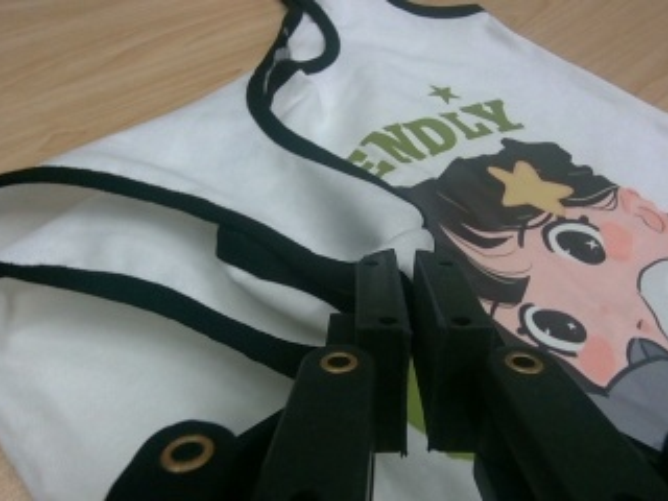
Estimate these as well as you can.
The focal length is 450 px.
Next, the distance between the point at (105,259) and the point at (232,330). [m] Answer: 0.057
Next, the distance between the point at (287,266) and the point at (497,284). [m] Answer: 0.077
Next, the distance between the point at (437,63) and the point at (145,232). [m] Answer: 0.197
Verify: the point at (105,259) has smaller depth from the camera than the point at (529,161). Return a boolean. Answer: True
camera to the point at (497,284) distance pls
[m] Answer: 0.163
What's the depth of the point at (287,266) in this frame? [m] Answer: 0.152
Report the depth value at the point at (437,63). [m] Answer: 0.270
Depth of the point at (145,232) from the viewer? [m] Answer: 0.169
